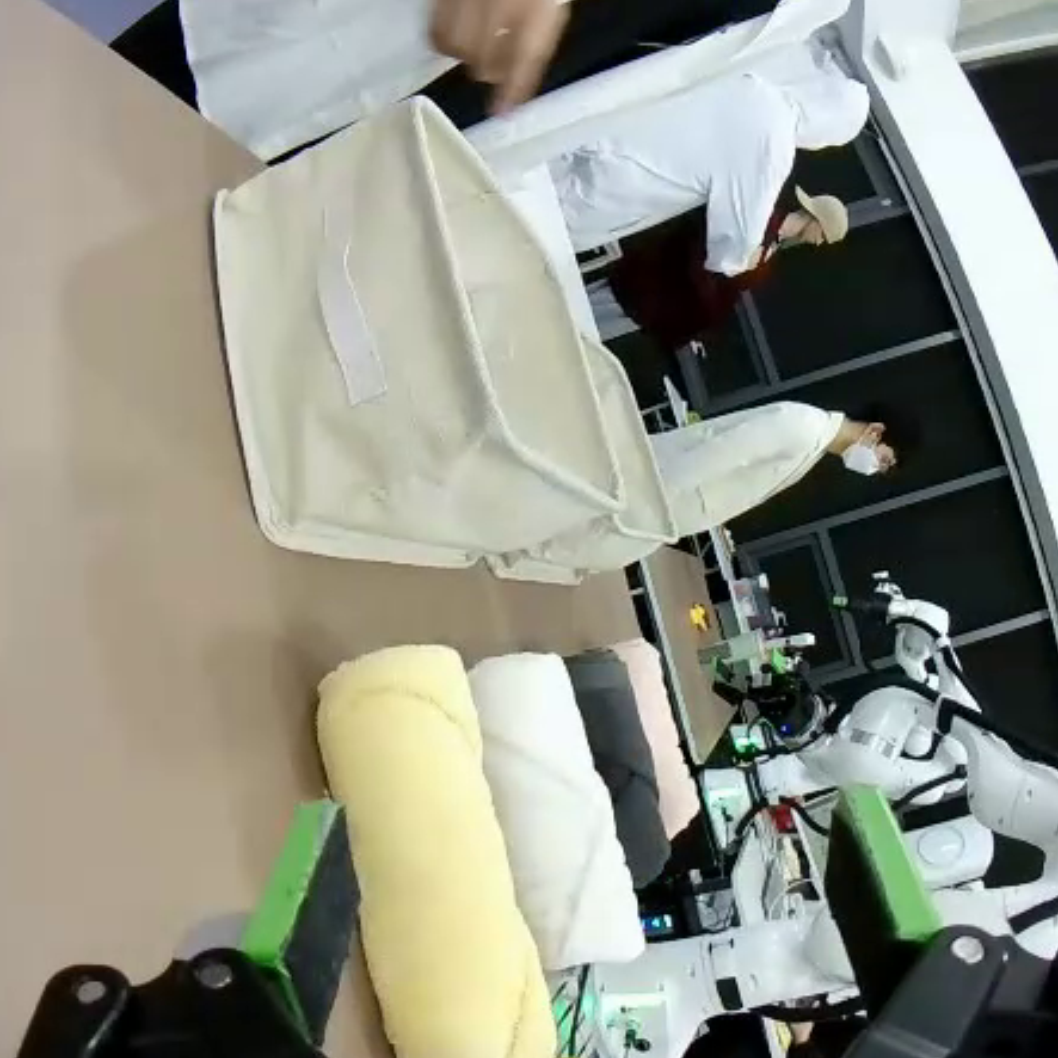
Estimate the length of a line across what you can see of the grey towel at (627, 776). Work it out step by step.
Actual span ≈ 20.5 cm
Edge pixels: (591, 653), (657, 875)
Span in the image = √((657 - 591)² + (875 - 653)²) = 232 px
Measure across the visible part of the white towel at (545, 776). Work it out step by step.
Actual span ≈ 20.7 cm
Edge pixels: (515, 655), (592, 960)
Span in the image = √((592 - 515)² + (960 - 655)²) = 315 px
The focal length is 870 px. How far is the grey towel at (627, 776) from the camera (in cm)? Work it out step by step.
Distance = focal length · actual span / span in the image = 870 · 20.5 / 232 = 76.9 cm
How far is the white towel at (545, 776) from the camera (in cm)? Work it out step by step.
Distance = focal length · actual span / span in the image = 870 · 20.7 / 315 = 57.2 cm
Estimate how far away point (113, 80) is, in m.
0.36
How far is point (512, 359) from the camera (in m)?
0.68
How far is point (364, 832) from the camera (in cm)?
38.2
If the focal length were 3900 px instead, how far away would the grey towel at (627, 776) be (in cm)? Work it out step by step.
Distance = focal length · actual span / span in the image = 3900 · 20.5 / 232 = 344.6 cm
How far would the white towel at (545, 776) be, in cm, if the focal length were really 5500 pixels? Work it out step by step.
Distance = focal length · actual span / span in the image = 5500 · 20.7 / 315 = 361.4 cm
